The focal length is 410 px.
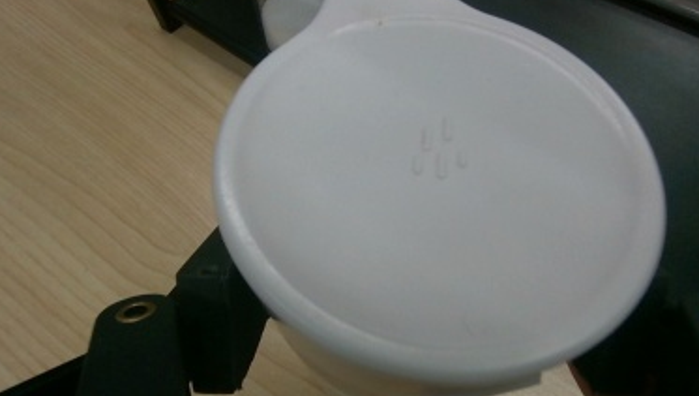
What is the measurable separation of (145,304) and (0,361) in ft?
0.54

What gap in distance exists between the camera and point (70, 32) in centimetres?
27.6

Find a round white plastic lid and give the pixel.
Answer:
[439,192]

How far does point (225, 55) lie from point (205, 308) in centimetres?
22.9

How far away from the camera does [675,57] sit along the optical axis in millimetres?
241

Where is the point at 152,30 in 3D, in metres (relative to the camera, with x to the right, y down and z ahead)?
(-0.130, -0.111, 0.275)

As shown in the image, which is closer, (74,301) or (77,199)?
(74,301)

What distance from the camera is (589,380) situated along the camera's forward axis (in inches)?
2.81

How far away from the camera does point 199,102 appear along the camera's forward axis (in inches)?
9.61

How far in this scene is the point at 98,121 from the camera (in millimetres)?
239

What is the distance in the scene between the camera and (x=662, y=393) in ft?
0.21

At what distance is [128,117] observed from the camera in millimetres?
240

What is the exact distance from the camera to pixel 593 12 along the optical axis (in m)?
0.26

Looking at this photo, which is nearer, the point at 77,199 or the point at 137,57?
the point at 77,199

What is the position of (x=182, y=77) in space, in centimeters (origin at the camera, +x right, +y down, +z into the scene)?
(-10.2, -7.4, 25.4)

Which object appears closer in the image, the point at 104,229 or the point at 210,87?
the point at 104,229

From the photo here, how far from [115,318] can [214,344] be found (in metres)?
0.02

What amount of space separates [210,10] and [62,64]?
0.10m
